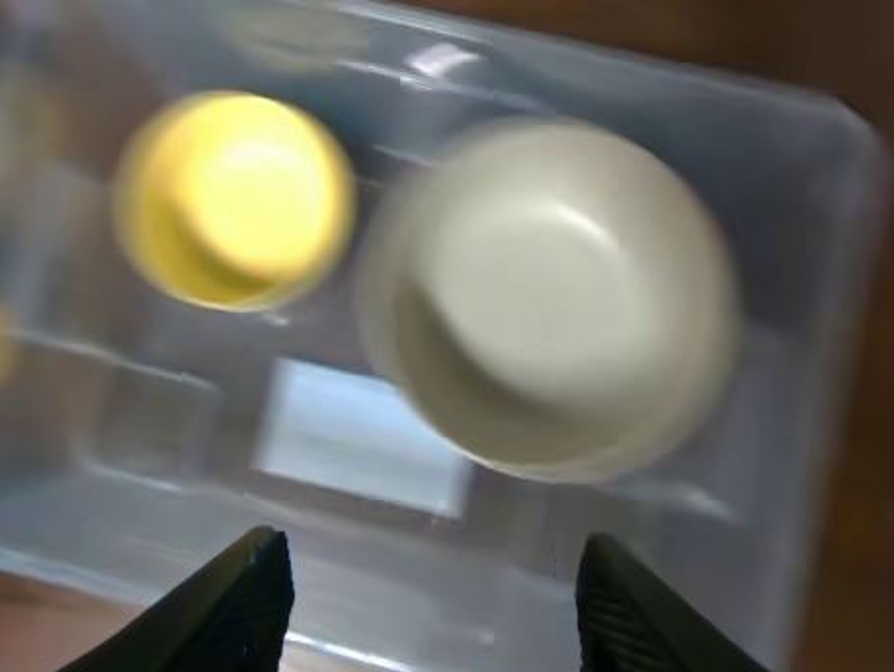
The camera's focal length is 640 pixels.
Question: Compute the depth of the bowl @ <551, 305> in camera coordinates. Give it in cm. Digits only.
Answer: 36.4

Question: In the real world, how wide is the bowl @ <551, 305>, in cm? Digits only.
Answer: 17.6

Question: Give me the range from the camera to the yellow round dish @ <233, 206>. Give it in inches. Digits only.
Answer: 14.9

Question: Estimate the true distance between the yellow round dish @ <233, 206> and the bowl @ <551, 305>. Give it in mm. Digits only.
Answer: 198

